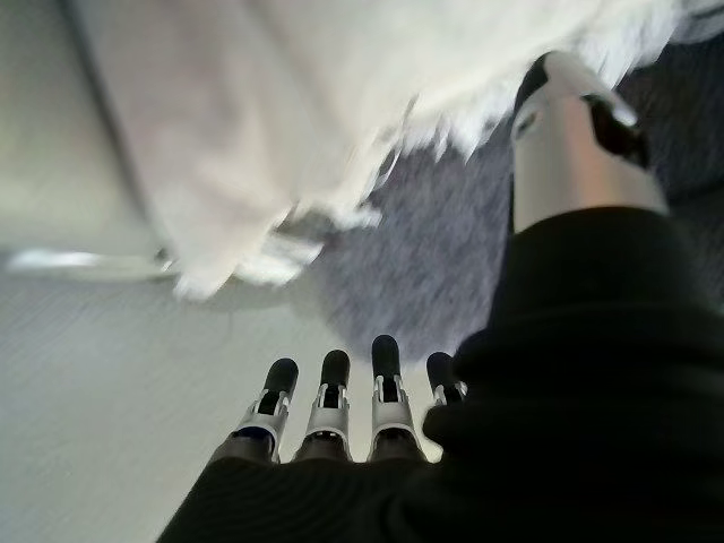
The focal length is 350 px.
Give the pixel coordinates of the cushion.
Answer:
(261,112)

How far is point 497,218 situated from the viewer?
0.259 m

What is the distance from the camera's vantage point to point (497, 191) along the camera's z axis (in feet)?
0.834
